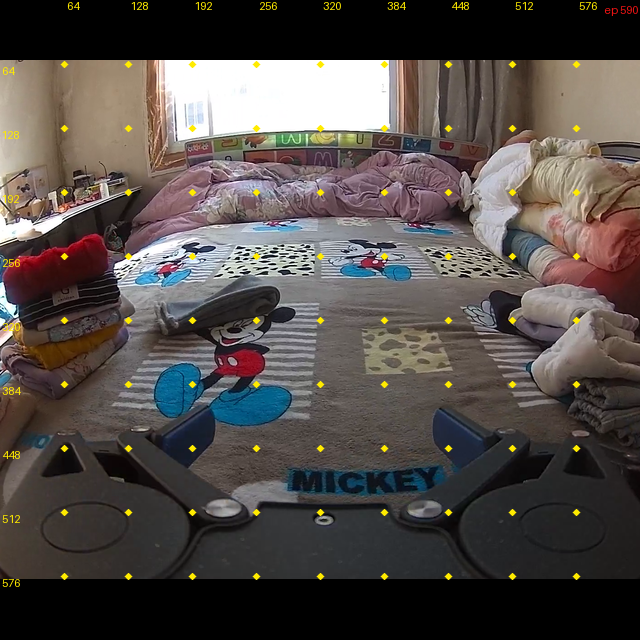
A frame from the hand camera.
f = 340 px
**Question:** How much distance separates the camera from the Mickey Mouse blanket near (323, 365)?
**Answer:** about 51.3cm

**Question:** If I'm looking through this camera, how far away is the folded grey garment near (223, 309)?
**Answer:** about 61.9cm

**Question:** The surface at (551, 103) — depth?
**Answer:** about 125.1cm

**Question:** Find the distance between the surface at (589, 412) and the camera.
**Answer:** about 34.6cm

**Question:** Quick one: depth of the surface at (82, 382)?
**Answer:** about 46.9cm

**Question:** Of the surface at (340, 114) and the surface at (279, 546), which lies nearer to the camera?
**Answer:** the surface at (279, 546)

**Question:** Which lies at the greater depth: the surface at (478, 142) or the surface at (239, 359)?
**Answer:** the surface at (478, 142)

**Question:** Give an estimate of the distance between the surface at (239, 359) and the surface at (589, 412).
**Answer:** about 53.5cm

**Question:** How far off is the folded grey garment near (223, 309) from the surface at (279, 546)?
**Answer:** about 59.9cm

